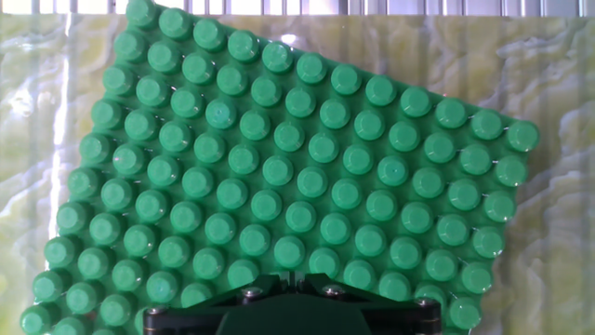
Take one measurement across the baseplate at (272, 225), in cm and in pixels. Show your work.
Physical size: about 36.6 cm
Edge pixels: (81, 163), (481, 294)
Apparent size = sqrt((481 - 81)^2 + (294 - 163)^2) = 421 px
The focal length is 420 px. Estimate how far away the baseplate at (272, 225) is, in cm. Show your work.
Depth = focal length * physical size / apparent size = 420 * 36.6 / 421 = 36.5 cm
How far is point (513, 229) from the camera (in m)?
0.423
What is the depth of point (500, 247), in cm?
35.7
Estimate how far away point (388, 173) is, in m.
0.362
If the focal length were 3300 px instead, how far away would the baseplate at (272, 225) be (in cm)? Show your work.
Depth = focal length * physical size / apparent size = 3300 * 36.6 / 421 = 286.9 cm
